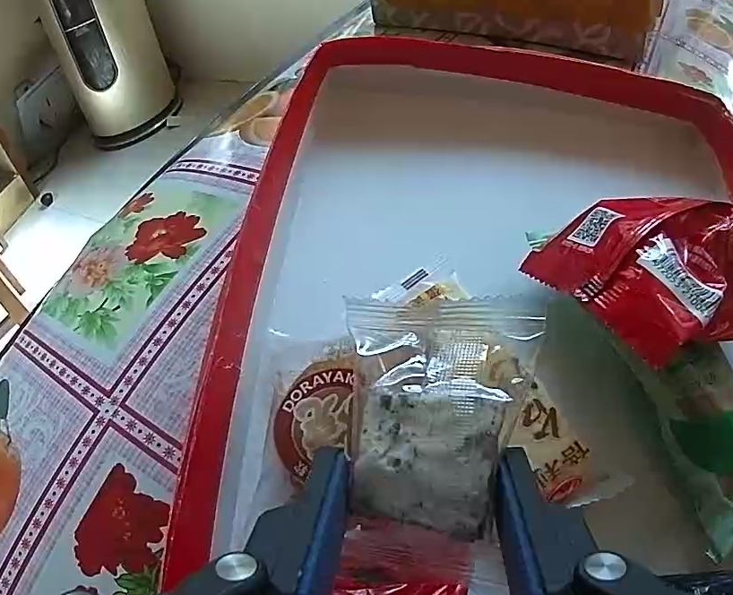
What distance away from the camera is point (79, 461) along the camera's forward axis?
0.575 ft

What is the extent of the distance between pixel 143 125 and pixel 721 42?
6.127 feet

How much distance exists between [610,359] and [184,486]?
0.142m

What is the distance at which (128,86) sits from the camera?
168.7 cm

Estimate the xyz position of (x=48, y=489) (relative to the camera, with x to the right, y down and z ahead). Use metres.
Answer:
(-0.118, 0.068, 0.170)

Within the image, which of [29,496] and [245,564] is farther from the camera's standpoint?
[29,496]

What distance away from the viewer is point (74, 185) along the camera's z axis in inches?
68.01

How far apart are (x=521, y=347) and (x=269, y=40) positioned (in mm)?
1829

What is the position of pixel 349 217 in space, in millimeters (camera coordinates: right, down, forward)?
(-7, -32, 217)

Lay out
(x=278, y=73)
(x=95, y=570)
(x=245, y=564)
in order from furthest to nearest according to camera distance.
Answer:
(x=278, y=73)
(x=95, y=570)
(x=245, y=564)

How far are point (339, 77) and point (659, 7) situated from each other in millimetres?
203

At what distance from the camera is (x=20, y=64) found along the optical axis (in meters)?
1.582

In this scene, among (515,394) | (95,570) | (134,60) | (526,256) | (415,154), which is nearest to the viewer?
(515,394)

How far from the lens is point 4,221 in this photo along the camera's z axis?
164.0cm

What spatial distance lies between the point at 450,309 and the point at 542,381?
0.060 metres

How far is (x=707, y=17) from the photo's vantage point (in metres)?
0.341

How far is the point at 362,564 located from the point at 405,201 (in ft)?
0.468

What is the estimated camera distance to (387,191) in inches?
8.73

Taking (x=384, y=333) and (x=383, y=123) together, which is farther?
(x=383, y=123)

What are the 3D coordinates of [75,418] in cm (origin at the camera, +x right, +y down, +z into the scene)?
(-11.1, 4.4, 18.5)

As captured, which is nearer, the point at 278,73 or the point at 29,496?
the point at 29,496

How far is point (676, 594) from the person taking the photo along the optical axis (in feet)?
0.215

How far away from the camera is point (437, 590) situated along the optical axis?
0.401 ft
